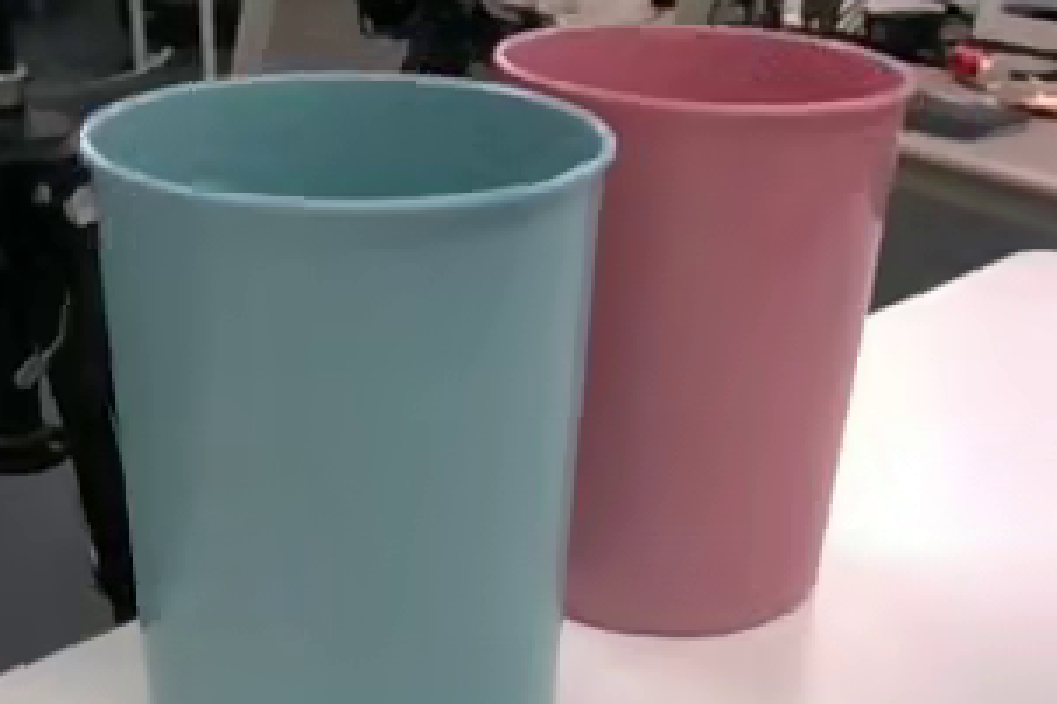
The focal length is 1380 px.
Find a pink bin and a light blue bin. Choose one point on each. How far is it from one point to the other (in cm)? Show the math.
Pink bin: pixel (719, 313), depth ≈ 50.4 cm
Light blue bin: pixel (351, 453), depth ≈ 38.6 cm
Difference in the image plane ≈ 13.4 cm
Depth difference = 50.4 - 38.6 = 11.8 cm
Total distance = √(difference in the image plane² + depth difference²) = √(13.4² + 11.8²) = 17.9 cm
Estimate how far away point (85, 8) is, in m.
6.379
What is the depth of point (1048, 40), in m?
2.428
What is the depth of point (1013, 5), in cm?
700.3
